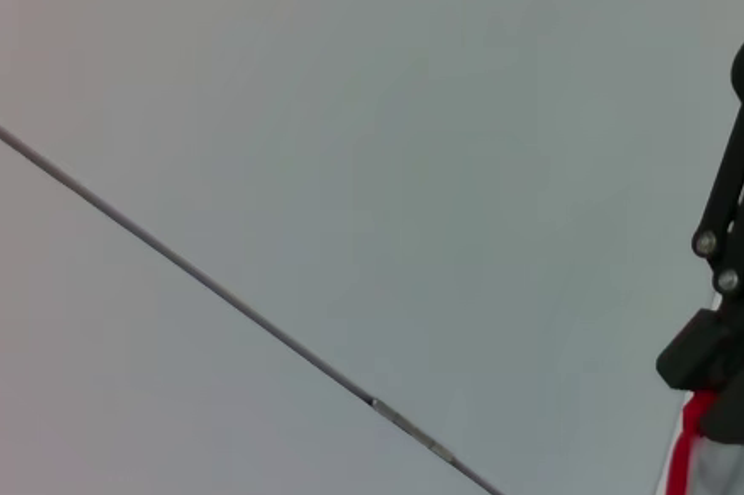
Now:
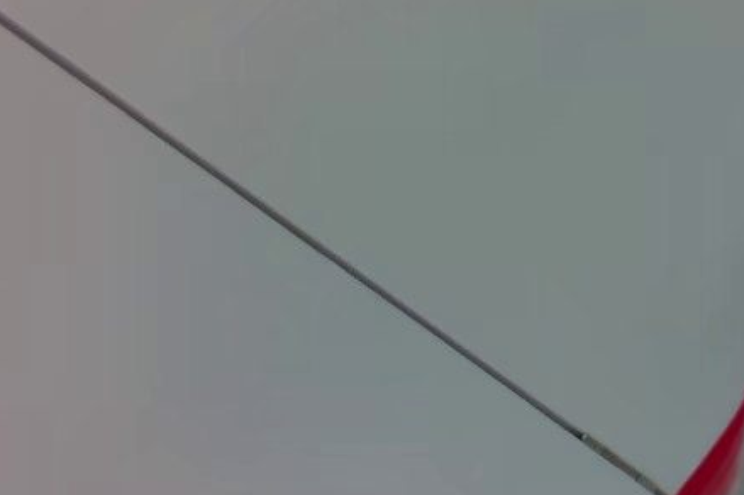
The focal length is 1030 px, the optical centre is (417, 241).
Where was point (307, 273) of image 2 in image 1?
[41, 212]
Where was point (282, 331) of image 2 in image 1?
[5, 280]
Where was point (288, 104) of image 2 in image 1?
[23, 7]
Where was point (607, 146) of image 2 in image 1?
[410, 85]
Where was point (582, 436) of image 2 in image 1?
[369, 403]
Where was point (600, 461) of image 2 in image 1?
[388, 431]
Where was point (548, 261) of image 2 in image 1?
[338, 210]
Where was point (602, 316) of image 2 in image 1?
[397, 271]
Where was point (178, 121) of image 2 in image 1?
out of view
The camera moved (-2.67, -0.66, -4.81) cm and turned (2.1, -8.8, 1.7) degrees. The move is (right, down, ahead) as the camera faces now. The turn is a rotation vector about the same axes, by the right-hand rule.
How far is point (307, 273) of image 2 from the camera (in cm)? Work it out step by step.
In image 1: (41, 212)
Lens distortion: small
Without the rotation = (41, 212) rotated by (-2.1, 8.8, -1.7) degrees = (212, 259)
Disparity in x = 212 - 307 = -95 px
Pixels from centre = 212 - 417 = -205 px
Depth = (focal length * move right - pixels from centre * move ahead) / disparity = (1030 * (-2.67) - (-205) * (-4.81)) / (-95) = (-2750.1 - 986.05) / (-95) = -3736.15 / (-95) = 39.3 cm
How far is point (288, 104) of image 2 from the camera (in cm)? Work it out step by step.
In image 1: (23, 7)
Lens distortion: small
Without the rotation = (23, 7) rotated by (-2.1, 8.8, -1.7) degrees = (192, 65)
Disparity in x = 192 - 288 = -96 px
Pixels from centre = 192 - 417 = -225 px
Depth = (focal length * move right - pixels from centre * move ahead) / disparity = (1030 * (-2.67) - (-225) * (-4.81)) / (-96) = (-2750.1 - 1082.25) / (-96) = -3832.35 / (-96) = 39.9 cm
